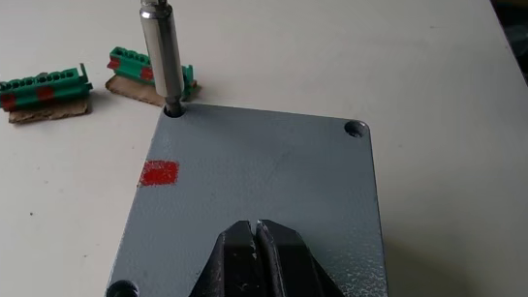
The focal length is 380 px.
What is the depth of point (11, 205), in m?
0.178
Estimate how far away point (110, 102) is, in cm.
21.8
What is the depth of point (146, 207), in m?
0.114
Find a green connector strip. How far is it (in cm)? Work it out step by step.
Position in the image: (18, 94)
Edge pixels: (39, 74), (45, 101)
Apparent span = √((45 − 39)² + (101 − 74)²) = 28 px
True span ≈ 1.5 cm
Depth = focal length × true span ÷ apparent span = 380 × 1.5 ÷ 28 = 20.4 cm
